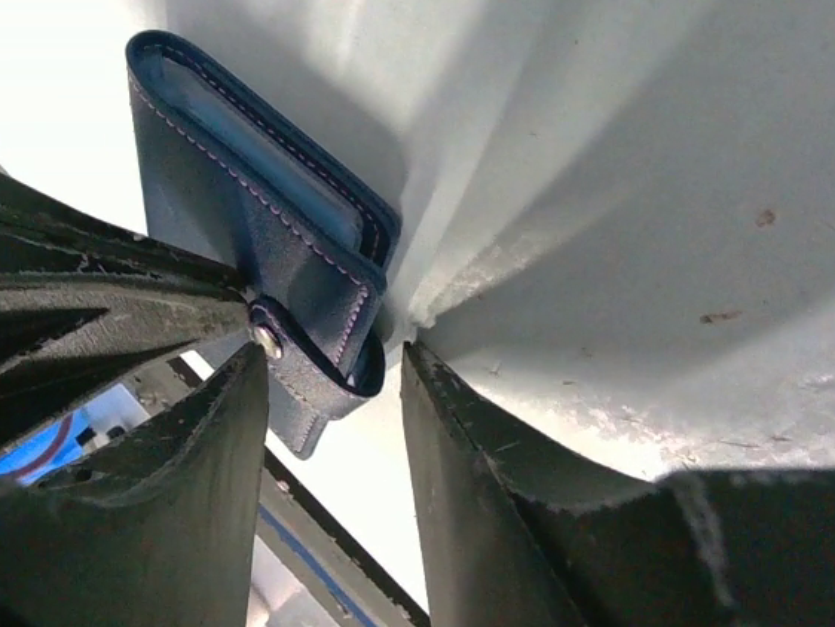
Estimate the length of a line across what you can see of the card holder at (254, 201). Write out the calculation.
Real span: about 9.5 cm
Edge pixels: (152, 31), (377, 391)
Span in the image = sqrt((377 - 152)^2 + (391 - 31)^2) = 425 px
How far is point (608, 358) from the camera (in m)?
0.107
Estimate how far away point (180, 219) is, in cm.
16.0
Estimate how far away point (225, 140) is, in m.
0.132
